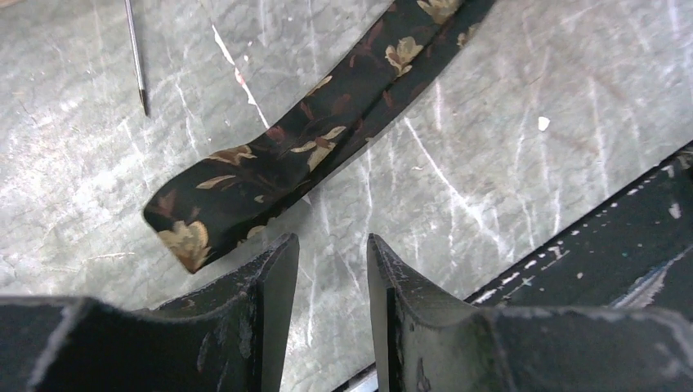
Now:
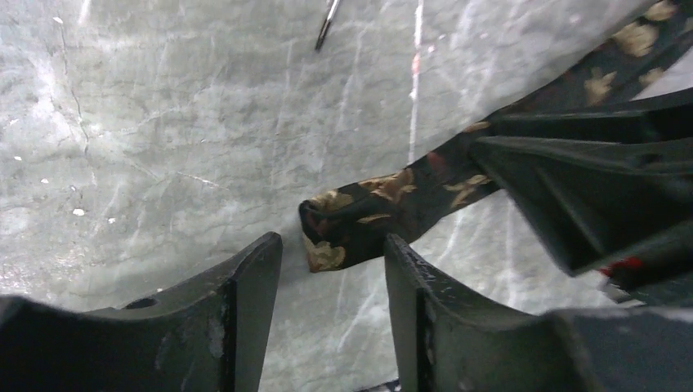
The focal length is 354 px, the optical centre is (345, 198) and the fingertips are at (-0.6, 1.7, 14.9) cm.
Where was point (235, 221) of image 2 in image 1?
[153, 274]
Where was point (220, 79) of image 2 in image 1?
[85, 177]
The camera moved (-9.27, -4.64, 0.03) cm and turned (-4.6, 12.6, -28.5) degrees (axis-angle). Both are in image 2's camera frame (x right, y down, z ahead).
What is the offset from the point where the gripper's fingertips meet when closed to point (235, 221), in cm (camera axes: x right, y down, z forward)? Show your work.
Match in image 1: (153, 274)
Lens distortion: small
With the camera's turn undone = (153, 274) rotated by (4.6, -12.6, 28.5) degrees = (31, 118)
Disparity in x = 31 - 235 = -204 px
Pixels from centre = 31 - 345 = -314 px
Depth = (focal length * move right - pixels from centre * move ahead) / disparity = (354 * (-9.27) - (-314) * 0.03) / (-204) = (-3281.58 - (-9.42)) / (-204) = -3272.16 / (-204) = 16.0 cm
Right of the camera = (x - centre x) * depth / focal length = (235 - 345) * 16.0 / 354 = -5.0 cm
Down from the camera = (y - centre y) * depth / focal length = (221 - 198) * 16.0 / 354 = 1.0 cm
Offset = (right, down, depth) - fingertips = (-5.0, 1.0, 16.0) - (-0.6, 1.7, 14.9) = (-4.4, -0.7, 1.1) cm
Between the fingers? maybe
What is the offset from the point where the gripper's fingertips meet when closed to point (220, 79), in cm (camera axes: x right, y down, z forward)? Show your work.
Match in image 1: (85, 177)
Lens distortion: small
With the camera's turn undone = (85, 177) rotated by (4.6, -12.6, 28.5) degrees = (-3, -32)
Disparity in x = -3 - 220 = -223 px
Pixels from centre = -3 - 345 = -348 px
Depth = (focal length * move right - pixels from centre * move ahead) / disparity = (354 * (-9.27) - (-348) * 0.03) / (-223) = (-3281.58 - (-10.44)) / (-223) = -3271.14 / (-223) = 14.7 cm
Right of the camera = (x - centre x) * depth / focal length = (220 - 345) * 14.7 / 354 = -5.2 cm
Down from the camera = (y - centre y) * depth / focal length = (79 - 198) * 14.7 / 354 = -4.9 cm
Offset = (right, down, depth) - fingertips = (-5.2, -4.9, 14.7) - (-0.6, 1.7, 14.9) = (-4.6, -6.6, -0.2) cm
Between the fingers? no
